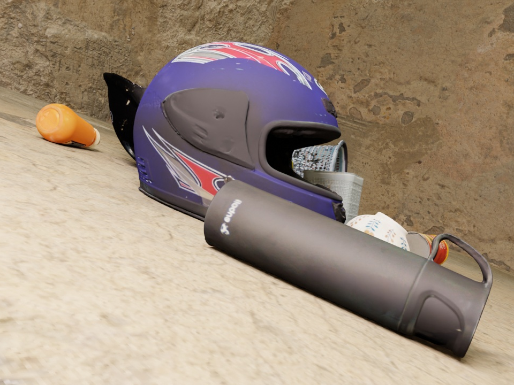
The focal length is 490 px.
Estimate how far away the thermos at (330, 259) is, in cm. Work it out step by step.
Opposite edges: (214, 199), (484, 308)
True size across the line of sight: about 25.6 cm
Apparent size = sqrt((484 - 214)^2 + (308 - 199)^2) = 291 px
Depth = focal length * true size / apparent size = 490 * 25.6 / 291 = 43.1 cm
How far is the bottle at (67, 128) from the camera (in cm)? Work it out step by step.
Opposite edges: (35, 118), (99, 134)
True size across the line of sight: about 11.9 cm
Apparent size = sqrt((99 - 35)^2 + (134 - 118)^2) = 66 px
Depth = focal length * true size / apparent size = 490 * 11.9 / 66 = 88.3 cm
